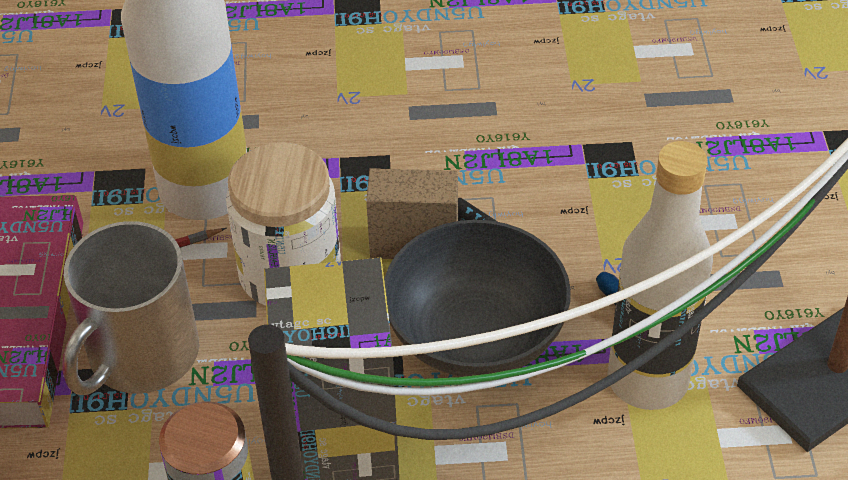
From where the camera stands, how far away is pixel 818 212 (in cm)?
124.7

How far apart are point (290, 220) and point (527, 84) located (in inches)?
12.64

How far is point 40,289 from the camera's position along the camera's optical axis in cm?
116.6

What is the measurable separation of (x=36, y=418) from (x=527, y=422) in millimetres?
417

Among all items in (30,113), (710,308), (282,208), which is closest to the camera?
(710,308)

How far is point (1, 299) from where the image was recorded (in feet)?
3.81

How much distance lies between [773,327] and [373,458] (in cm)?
34.6

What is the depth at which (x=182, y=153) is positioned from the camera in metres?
1.19

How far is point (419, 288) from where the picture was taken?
1.18 meters

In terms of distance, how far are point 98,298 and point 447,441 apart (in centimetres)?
28.1

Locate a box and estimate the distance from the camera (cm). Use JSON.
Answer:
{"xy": [338, 321], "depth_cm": 93.4}

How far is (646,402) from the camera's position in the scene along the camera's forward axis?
1.12 m

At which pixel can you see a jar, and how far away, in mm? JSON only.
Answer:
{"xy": [280, 212], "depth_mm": 1109}

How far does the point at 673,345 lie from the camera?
106.9cm

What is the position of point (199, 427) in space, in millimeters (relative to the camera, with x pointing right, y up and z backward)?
(-138, -115, -962)

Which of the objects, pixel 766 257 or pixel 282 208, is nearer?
pixel 766 257

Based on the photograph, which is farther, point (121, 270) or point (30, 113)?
point (30, 113)

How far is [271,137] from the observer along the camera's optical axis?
4.302 feet

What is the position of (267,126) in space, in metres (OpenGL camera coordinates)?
(-0.132, 0.096, -1.320)
